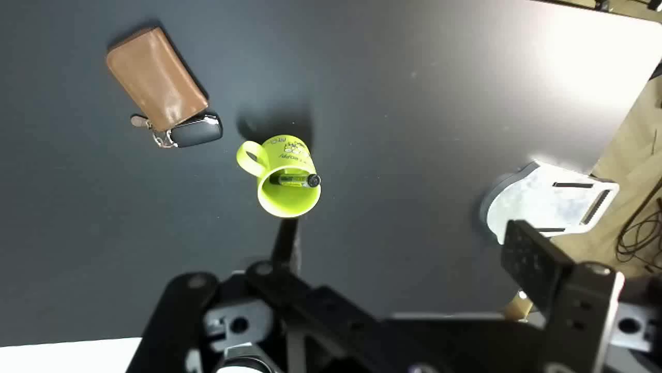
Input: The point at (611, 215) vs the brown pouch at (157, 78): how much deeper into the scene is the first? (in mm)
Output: approximately 1786 mm
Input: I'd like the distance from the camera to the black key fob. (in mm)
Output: approximately 535 mm
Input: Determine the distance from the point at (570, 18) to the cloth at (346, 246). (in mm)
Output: I don't see any cloth in this image.
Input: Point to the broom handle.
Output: I can't tell, because I don't see any broom handle.
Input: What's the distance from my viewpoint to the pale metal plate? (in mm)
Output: approximately 752 mm
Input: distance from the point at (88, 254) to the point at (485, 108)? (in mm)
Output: approximately 699 mm
